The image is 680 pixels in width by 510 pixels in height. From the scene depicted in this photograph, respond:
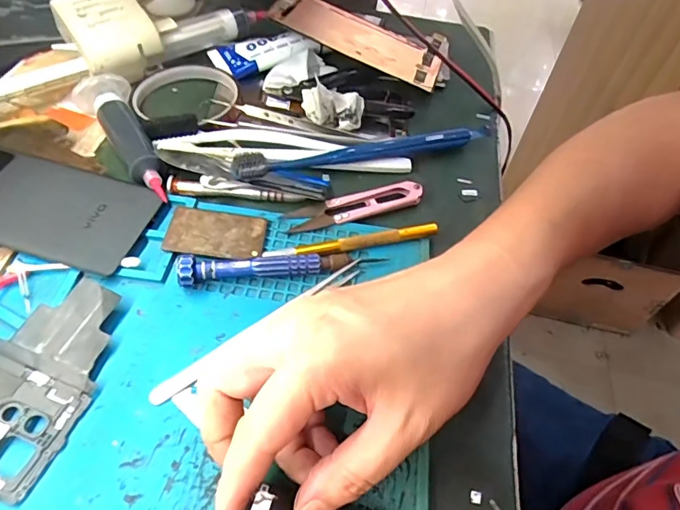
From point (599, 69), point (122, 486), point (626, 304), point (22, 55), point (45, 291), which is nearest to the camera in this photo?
point (122, 486)

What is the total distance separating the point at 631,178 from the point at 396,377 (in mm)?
186

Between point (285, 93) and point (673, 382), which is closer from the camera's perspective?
point (285, 93)

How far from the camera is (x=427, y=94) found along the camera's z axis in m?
0.418

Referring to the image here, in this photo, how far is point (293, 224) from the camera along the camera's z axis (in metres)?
0.321

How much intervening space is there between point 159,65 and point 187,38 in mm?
37

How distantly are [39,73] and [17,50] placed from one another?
67mm

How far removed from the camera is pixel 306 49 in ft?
1.397

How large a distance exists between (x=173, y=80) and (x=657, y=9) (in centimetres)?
80.3

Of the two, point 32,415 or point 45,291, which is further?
point 45,291

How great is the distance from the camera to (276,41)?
42.4 centimetres

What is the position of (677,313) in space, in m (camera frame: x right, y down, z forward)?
(0.802, 0.140, 1.123)

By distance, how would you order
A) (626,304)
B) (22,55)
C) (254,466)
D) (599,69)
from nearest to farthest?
(254,466), (22,55), (599,69), (626,304)

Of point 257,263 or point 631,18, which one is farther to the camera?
point 631,18

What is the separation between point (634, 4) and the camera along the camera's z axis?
0.816 m

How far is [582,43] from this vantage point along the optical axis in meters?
0.920

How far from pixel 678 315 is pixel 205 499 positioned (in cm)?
126.4

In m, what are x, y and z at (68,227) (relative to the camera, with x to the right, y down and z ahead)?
(-0.167, -0.017, 0.292)

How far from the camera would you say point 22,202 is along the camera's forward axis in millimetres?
301

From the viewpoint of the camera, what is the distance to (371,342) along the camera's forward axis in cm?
17.4

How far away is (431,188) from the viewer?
35.3 cm

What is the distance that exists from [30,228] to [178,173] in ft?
0.310

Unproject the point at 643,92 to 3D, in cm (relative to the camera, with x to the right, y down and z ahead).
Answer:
(48.2, -25.9, 75.4)
